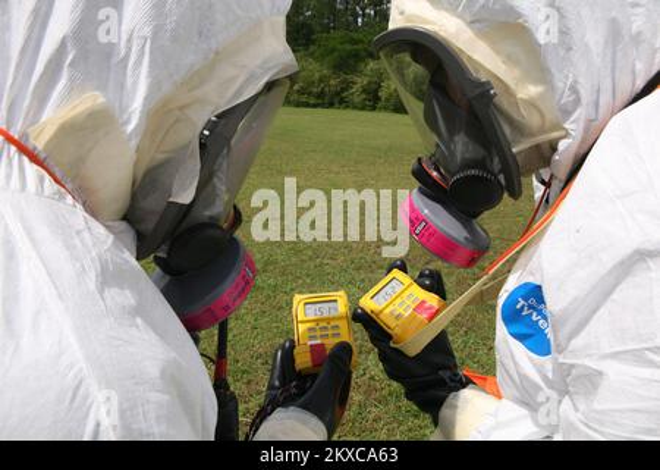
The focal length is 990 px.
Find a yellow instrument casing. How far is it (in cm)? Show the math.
Location: (402, 306)
Edges: (363, 297), (437, 315)
Span in the image = sqrt((437 - 363)^2 + (315 - 297)^2) = 76 px
Actual span ≈ 7.8 cm
Depth = focal length * actual span / span in the image = 990 * 7.8 / 76 = 101.6 cm
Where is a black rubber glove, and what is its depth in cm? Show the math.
Location: (427, 363)
Edges: (390, 266), (436, 425)
Span in the image = sqrt((436 - 390)^2 + (425 - 266)^2) = 166 px
Actual span ≈ 17.8 cm
Depth = focal length * actual span / span in the image = 990 * 17.8 / 166 = 106.2 cm
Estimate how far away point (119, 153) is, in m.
0.752
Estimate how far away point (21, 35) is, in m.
0.731
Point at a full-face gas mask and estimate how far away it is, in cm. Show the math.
Location: (211, 219)
Edges: (185, 325), (270, 84)
Span in the image = sqrt((270 - 185)^2 + (325 - 84)^2) = 256 px
Actual span ≈ 23.6 cm
Depth = focal length * actual span / span in the image = 990 * 23.6 / 256 = 91.3 cm
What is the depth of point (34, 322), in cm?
65.6
